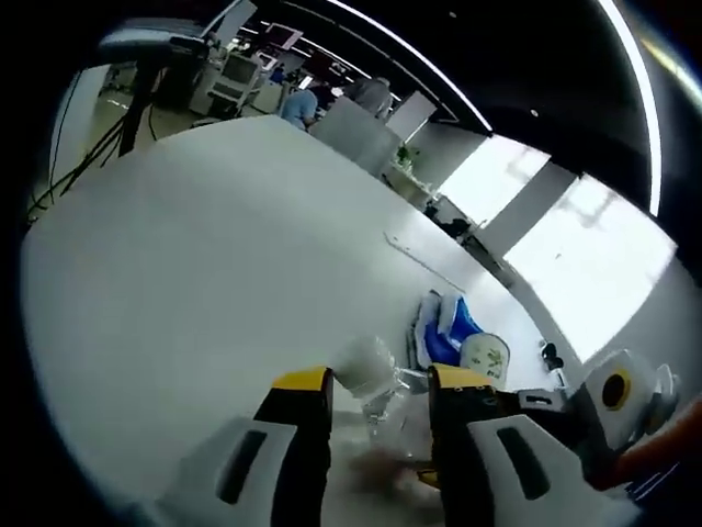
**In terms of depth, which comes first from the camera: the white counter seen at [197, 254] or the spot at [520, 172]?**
Should be the white counter seen at [197, 254].

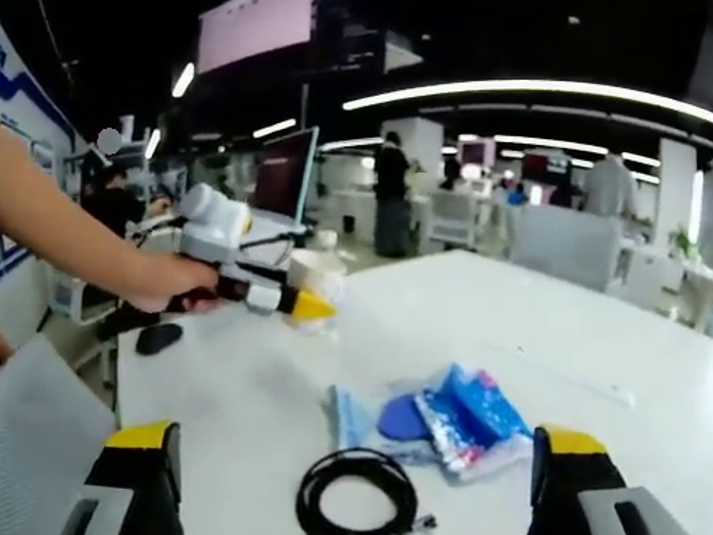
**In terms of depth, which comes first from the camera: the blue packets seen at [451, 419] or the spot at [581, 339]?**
Should be the blue packets seen at [451, 419].

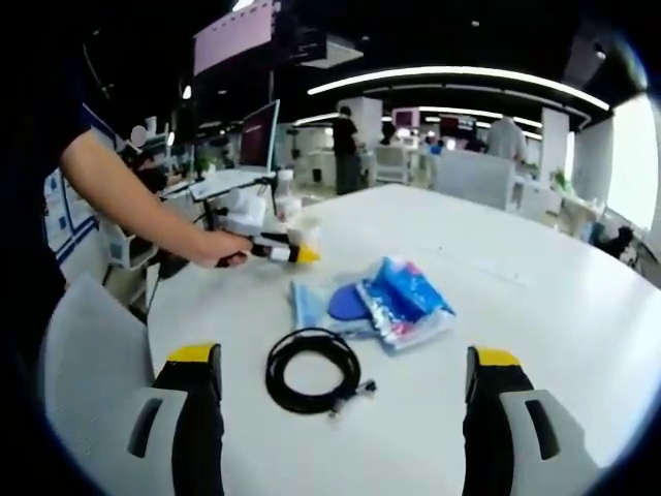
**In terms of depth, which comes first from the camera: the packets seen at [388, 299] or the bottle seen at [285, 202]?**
Should be the packets.

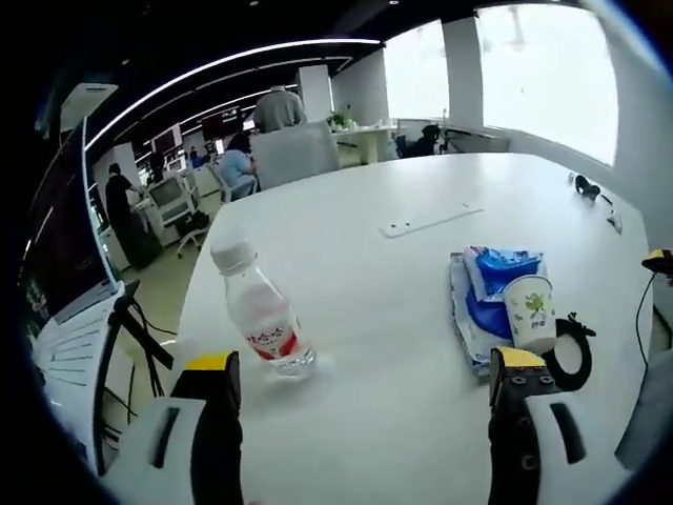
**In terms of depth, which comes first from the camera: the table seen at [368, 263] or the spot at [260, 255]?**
Should be the table seen at [368, 263].

